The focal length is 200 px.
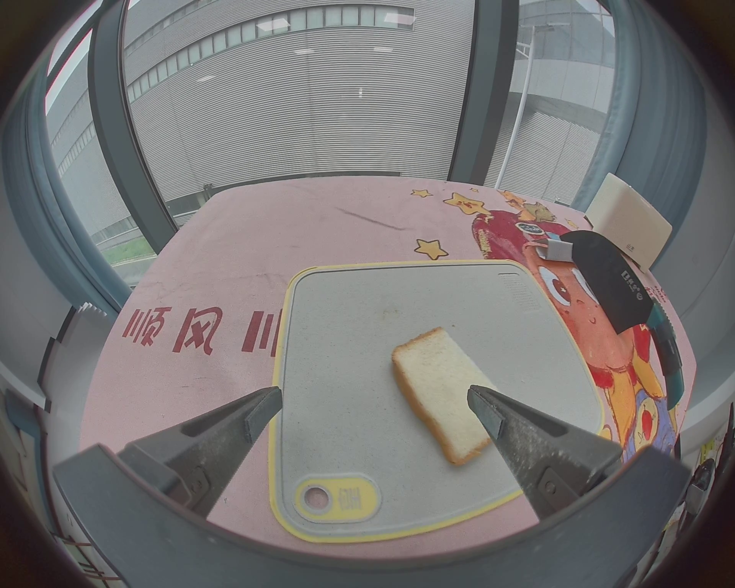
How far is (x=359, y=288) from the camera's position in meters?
0.17

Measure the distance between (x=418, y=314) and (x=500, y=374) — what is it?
7.8cm

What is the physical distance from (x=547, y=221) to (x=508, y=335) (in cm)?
35.0

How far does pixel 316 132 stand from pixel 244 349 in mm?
759

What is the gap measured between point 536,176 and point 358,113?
83.5 cm

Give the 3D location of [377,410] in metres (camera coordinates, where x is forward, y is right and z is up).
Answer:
(0.110, 0.006, -0.070)

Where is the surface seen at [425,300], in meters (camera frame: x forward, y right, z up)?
(0.167, 0.049, -0.005)

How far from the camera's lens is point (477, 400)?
0.08m

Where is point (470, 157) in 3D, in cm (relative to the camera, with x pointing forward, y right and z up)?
(58.5, 37.0, 49.0)

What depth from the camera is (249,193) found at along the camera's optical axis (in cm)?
32.8

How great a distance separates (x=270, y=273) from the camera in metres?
0.19

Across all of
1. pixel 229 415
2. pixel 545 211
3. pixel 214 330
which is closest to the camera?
pixel 229 415

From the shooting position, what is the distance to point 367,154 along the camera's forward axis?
0.65m

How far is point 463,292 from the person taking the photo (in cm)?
17.4

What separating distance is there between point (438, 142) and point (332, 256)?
28.84 inches

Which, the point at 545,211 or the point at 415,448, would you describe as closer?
the point at 415,448

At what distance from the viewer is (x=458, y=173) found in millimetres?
673

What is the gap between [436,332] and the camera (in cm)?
13.2

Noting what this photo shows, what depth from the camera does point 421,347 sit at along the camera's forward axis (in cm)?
12.5

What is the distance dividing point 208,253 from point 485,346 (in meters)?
0.31

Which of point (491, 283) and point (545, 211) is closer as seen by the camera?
point (491, 283)

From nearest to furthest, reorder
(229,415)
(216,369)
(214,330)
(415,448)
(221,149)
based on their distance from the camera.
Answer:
(229,415), (415,448), (216,369), (214,330), (221,149)

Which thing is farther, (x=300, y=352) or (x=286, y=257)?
(x=286, y=257)
